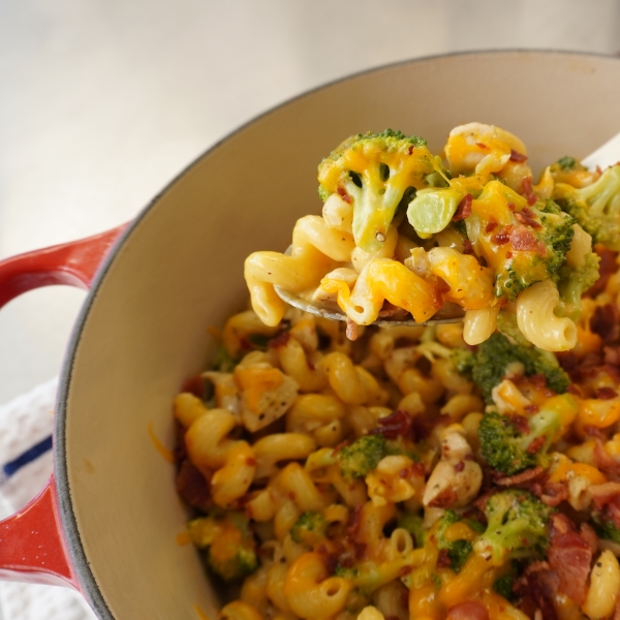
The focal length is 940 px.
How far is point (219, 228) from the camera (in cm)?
40.5
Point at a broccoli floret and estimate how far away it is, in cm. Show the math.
Position in the image: (375, 179)
Opposite edges: (353, 236), (403, 134)
Apparent span = √((403 - 353)² + (236 - 134)²) = 114 px
True span ≈ 3.5 cm
Distance from the camera = focal length × true span / apparent span = 940 × 3.5 / 114 = 28.9 cm
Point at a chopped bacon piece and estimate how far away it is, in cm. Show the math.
Position in the image: (569, 558)
Opposite edges: (559, 514), (580, 603)
Apparent span = √((580 - 559)² + (603 - 514)²) = 91 px
True span ≈ 3.2 cm
Distance from the camera = focal length × true span / apparent span = 940 × 3.2 / 91 = 33.1 cm
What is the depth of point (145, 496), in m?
0.341
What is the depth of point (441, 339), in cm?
40.6
